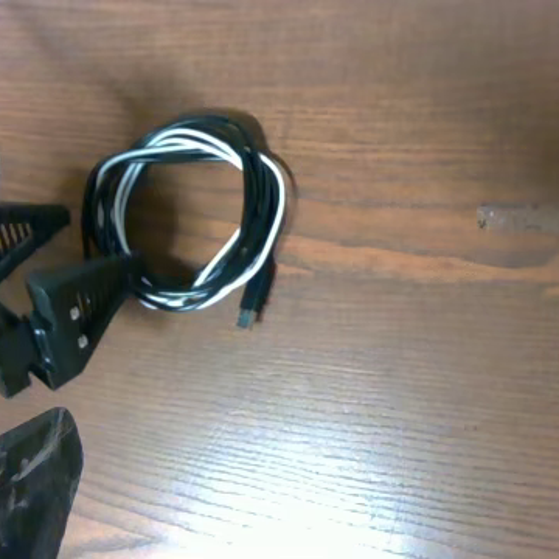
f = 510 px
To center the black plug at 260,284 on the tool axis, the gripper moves 1.6 in to the left and 2.7 in down.
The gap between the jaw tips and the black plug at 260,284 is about 9.2 in.
